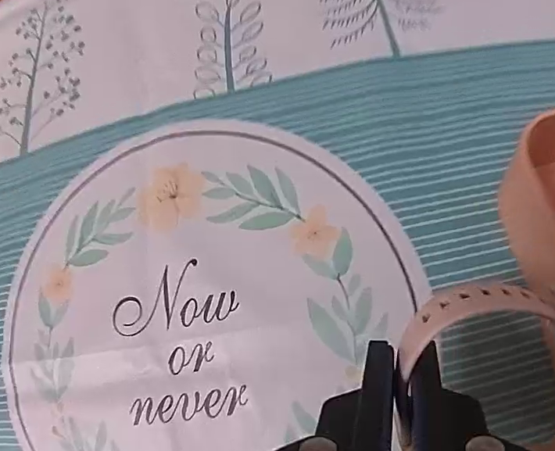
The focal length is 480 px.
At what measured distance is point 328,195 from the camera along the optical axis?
0.646 ft

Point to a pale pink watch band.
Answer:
[499,307]

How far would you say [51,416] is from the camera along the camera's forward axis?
0.194 metres

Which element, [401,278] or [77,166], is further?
[77,166]

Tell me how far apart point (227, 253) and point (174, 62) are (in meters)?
0.110

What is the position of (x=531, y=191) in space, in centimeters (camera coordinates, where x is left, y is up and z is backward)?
(-8.0, 1.1, -13.7)

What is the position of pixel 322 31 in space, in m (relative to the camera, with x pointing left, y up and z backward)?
(-0.019, 0.096, -0.226)

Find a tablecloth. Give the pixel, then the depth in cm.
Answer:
(182, 327), 19.2 cm

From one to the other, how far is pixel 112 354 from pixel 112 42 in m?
0.171

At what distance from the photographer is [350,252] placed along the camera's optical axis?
0.187 meters

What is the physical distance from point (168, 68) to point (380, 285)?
0.508 ft

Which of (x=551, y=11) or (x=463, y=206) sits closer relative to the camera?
(x=463, y=206)

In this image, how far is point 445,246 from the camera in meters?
0.179

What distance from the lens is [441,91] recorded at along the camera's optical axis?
0.661 ft

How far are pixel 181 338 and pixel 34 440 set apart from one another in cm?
9.8

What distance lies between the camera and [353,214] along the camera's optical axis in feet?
0.629

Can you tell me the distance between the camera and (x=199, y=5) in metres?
0.251

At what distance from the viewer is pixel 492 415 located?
0.155 metres
